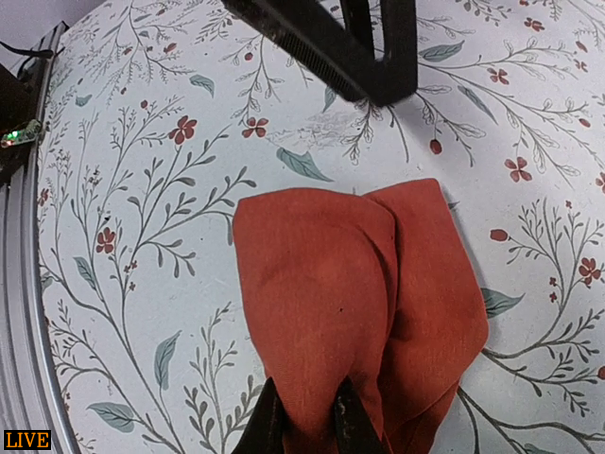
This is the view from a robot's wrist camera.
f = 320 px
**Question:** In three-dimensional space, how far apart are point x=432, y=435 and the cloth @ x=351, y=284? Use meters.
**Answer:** 0.068 m.

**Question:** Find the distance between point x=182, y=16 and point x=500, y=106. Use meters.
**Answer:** 0.258 m.

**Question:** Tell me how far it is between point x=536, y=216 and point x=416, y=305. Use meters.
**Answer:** 0.071 m.

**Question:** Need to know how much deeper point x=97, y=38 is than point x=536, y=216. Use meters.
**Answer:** 0.145 m.

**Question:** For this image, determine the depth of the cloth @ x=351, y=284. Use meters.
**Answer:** 0.096 m.

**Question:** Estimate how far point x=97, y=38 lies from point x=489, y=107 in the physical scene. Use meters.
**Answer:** 0.373 m.

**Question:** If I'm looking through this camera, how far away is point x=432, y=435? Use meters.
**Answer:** 0.095 m.

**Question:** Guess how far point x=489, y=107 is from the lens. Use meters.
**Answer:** 0.140 m.

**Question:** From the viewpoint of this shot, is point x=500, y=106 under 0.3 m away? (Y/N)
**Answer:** Y.

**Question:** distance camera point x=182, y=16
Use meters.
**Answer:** 0.229 m.

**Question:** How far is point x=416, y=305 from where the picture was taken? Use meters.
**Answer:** 0.108 m.

